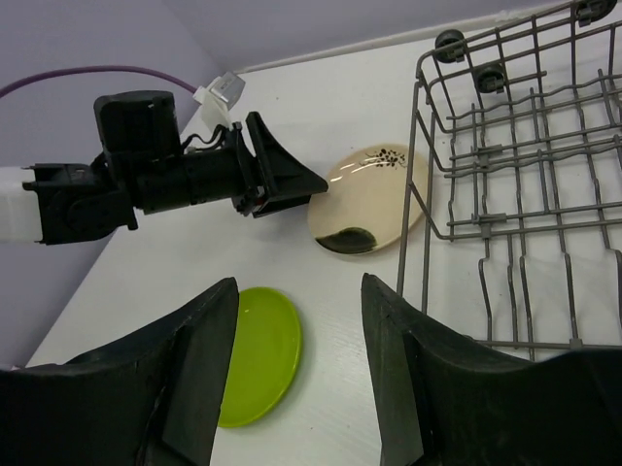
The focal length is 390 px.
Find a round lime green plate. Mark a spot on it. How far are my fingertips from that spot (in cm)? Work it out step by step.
Where the fingertips would meet: pixel (299, 285), depth ≈ 14.9 cm
Round lime green plate: pixel (268, 334), depth ≈ 41.8 cm
Forward = object depth − fingertip depth = 41.8 − 14.9 = 26.9 cm
Right of the fingertips ≈ -4.3 cm
Down from the fingertips ≈ 8.8 cm
Total distance = √(forward² + right² + down²) = √(26.9² + (-4.3)² + 8.8²) = 28.6 cm
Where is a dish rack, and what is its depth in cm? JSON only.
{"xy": [540, 70], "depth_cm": 40.9}
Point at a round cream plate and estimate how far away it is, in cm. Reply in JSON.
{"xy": [355, 218], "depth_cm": 44.2}
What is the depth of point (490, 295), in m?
0.32
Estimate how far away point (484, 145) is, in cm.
39.7
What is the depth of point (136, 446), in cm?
6.7
